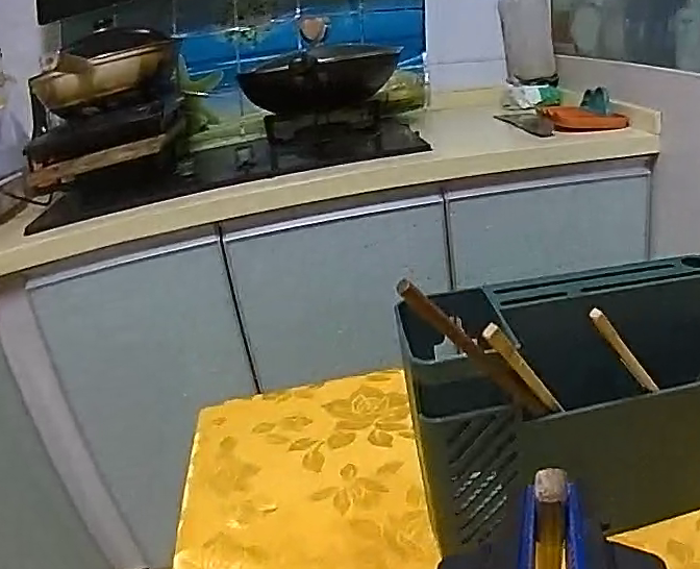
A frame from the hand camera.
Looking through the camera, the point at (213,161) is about 1.228 meters away.
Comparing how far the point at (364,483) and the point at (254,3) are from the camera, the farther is the point at (254,3).
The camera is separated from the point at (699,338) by 0.373 meters.
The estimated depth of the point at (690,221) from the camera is 0.962 meters.
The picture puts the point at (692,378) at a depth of 0.384 meters.
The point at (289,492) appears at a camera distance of 0.494 meters.
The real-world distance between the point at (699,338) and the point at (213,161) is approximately 1.028 meters.
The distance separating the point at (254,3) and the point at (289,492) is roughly 1.236 meters.
